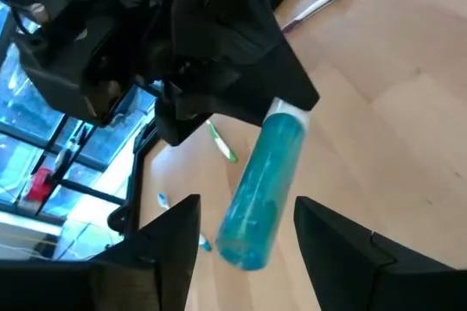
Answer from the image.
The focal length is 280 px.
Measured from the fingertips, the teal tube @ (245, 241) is 1.4 cm away.
